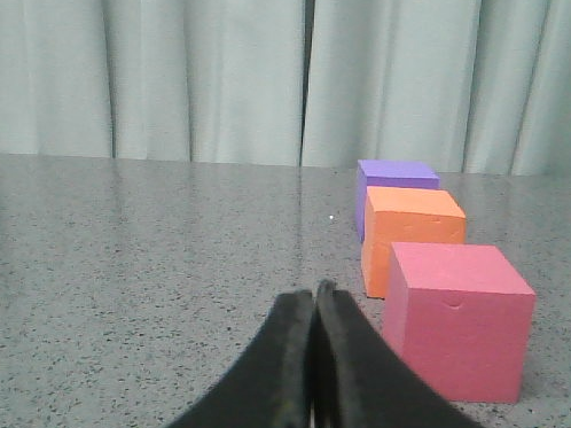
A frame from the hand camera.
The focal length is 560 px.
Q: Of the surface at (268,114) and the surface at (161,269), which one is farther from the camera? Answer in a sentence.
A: That would be the surface at (268,114).
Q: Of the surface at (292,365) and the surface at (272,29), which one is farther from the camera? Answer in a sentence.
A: That would be the surface at (272,29).
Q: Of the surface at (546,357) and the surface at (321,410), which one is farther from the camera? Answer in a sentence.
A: That would be the surface at (546,357).
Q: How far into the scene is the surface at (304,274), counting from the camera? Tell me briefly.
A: Close to 41.4 cm.
